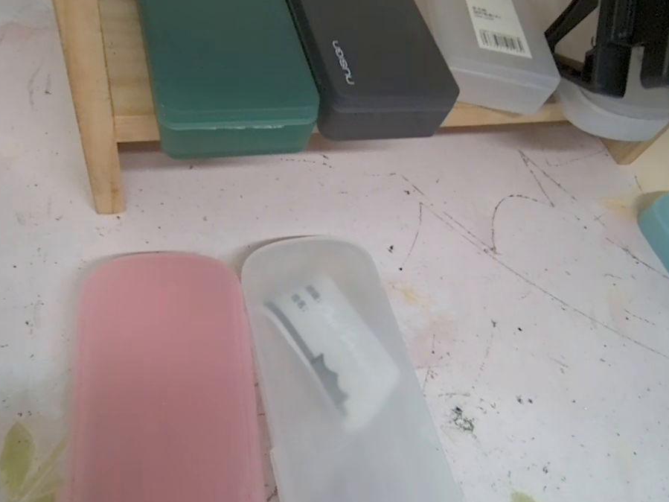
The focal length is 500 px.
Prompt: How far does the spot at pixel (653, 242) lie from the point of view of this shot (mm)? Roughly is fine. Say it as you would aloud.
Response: Three hundred sixty-eight millimetres

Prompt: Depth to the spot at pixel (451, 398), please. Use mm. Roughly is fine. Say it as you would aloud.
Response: Two hundred sixty-five millimetres

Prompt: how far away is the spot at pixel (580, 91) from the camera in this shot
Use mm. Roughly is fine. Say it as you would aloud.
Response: Two hundred ninety-eight millimetres

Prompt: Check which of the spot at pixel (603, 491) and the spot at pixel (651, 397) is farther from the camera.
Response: The spot at pixel (651, 397)

